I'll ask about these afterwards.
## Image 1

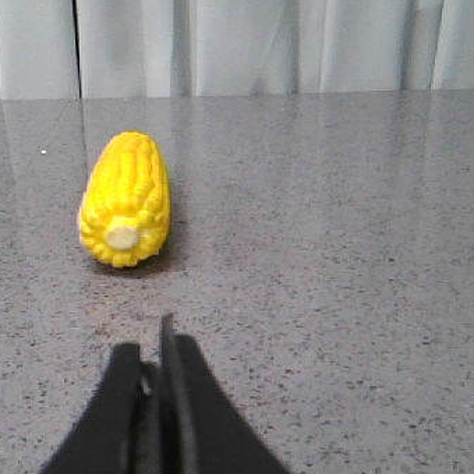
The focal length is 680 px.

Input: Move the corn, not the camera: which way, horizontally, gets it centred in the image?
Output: right
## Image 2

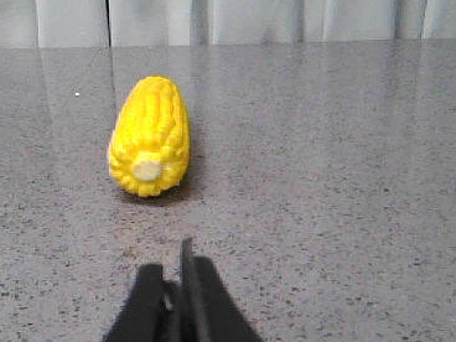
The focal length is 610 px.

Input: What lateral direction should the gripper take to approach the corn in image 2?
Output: left
